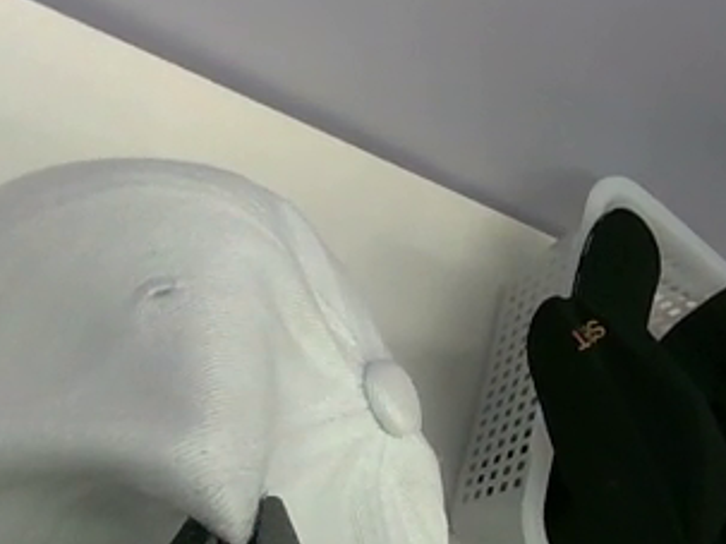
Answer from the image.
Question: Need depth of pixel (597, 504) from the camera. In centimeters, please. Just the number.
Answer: 46.8

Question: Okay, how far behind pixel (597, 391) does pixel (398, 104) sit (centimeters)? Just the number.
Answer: 12.2

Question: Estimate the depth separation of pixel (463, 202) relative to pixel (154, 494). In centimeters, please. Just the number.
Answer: 54.2

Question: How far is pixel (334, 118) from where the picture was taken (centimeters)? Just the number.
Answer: 61.0

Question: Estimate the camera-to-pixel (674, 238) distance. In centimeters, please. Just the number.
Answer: 63.6

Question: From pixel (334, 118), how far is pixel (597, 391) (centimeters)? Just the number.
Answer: 24.7

